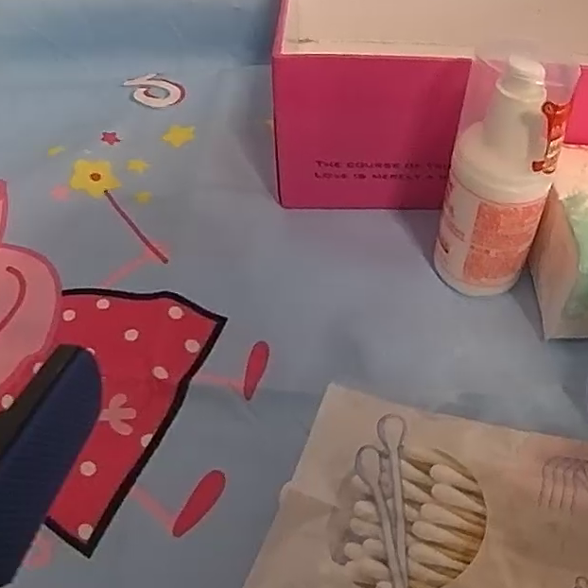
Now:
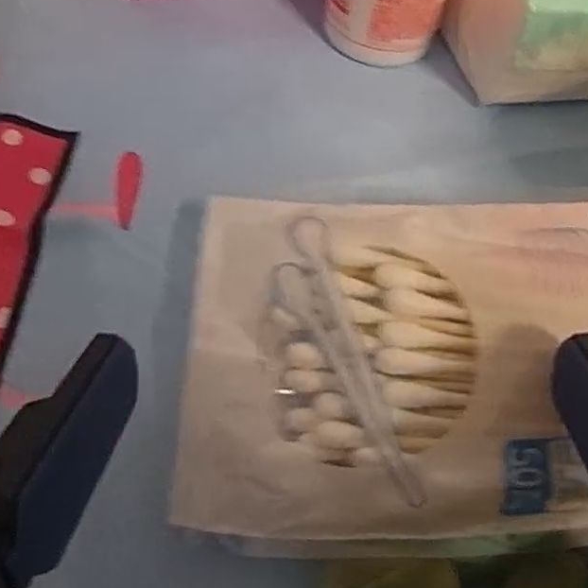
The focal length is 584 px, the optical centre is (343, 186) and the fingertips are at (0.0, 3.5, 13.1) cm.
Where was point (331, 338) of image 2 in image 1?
[386, 504]
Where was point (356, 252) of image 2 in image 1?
[421, 450]
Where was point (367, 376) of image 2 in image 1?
[401, 535]
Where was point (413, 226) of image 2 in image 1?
[468, 438]
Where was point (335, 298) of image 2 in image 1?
[396, 478]
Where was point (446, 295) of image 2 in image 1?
[474, 494]
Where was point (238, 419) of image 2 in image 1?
[308, 542]
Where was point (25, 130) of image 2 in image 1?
[186, 309]
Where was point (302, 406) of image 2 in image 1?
[355, 542]
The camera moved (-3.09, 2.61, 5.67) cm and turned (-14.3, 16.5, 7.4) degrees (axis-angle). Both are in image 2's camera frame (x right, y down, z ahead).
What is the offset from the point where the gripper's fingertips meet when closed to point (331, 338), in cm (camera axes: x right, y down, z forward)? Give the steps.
Same point in image 1: (386, 504)
Lens distortion: too large to triangulate
Depth ≈ 11.9 cm
Right of the camera = (x − centre x) × depth / focal length = (331 − 343) × 11.9 / 584 = -0.2 cm
Down from the camera = (y − centre y) × depth / focal length = (338 − 186) × 11.9 / 584 = 3.1 cm
Offset = (right, down, depth) − fingertips = (-0.2, 3.1, 11.9) − (0.0, 3.5, 13.1) = (-0.2, -0.4, -1.2) cm
Between the fingers? yes
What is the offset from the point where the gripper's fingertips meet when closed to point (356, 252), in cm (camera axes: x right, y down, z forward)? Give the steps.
Same point in image 1: (421, 450)
Lens distortion: too large to triangulate
Depth ≈ 12.9 cm
Right of the camera = (x − centre x) × depth / focal length = (356 − 343) × 12.9 / 584 = 0.3 cm
Down from the camera = (y − centre y) × depth / focal length = (252 − 186) × 12.9 / 584 = 1.5 cm
Offset = (right, down, depth) − fingertips = (0.3, 1.5, 12.9) − (0.0, 3.5, 13.1) = (0.3, -2.0, -0.2) cm
Between the fingers? no
